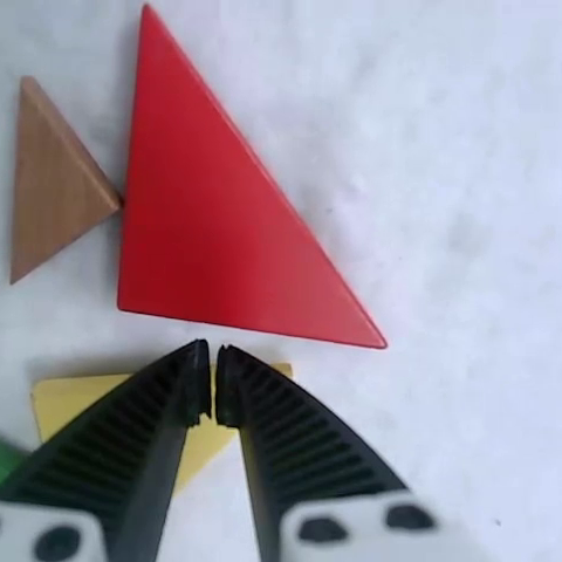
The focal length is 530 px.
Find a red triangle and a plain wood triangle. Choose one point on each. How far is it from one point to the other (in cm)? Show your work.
Red triangle: at (208, 234), depth ~ 11.9 cm
Plain wood triangle: at (50, 183), depth ~ 11.5 cm
Difference in the image plane ~ 3.6 cm
Depth difference = 11.9 - 11.5 = 0.4 cm
Total distance = sqrt(difference in the image plane**2 + depth difference**2) = sqrt(3.6**2 + 0.4**2) = 3.6 cm
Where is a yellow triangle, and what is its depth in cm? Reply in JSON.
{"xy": [69, 404], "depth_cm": 13.6}
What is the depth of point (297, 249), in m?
0.120
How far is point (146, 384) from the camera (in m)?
0.111
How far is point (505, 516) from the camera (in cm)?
14.9
